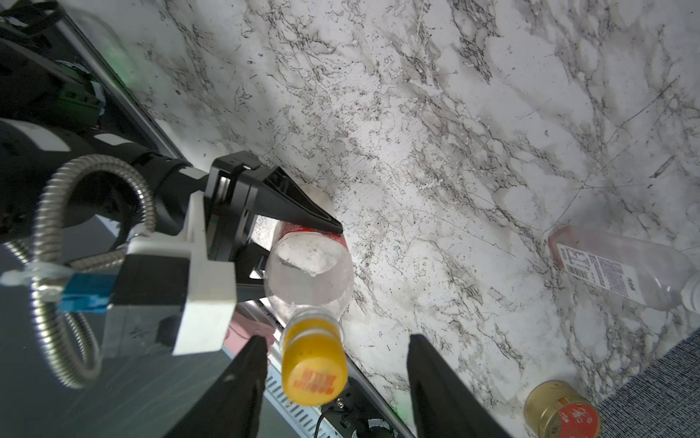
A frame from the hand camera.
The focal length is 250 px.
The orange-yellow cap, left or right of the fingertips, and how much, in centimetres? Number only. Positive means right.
-1.1

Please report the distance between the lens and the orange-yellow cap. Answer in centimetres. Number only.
9.9

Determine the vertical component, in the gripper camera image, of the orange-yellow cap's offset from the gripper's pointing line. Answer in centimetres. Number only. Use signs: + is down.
+0.8

